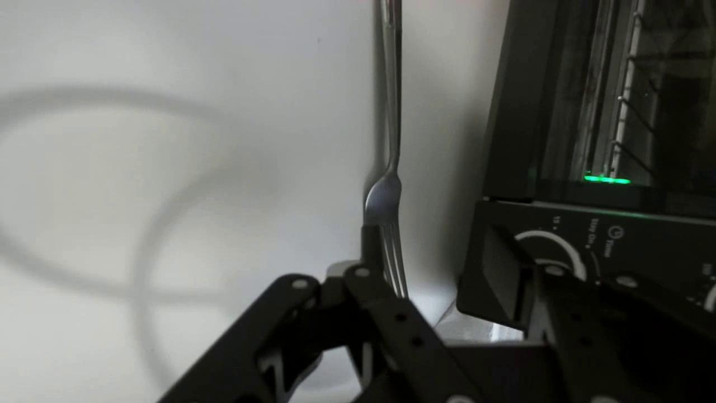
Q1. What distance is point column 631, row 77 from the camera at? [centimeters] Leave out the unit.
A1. 23.4

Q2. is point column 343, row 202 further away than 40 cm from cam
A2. nope

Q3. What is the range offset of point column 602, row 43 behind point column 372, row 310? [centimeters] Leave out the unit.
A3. 14.5

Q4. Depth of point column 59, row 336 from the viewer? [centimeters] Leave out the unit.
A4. 14.1

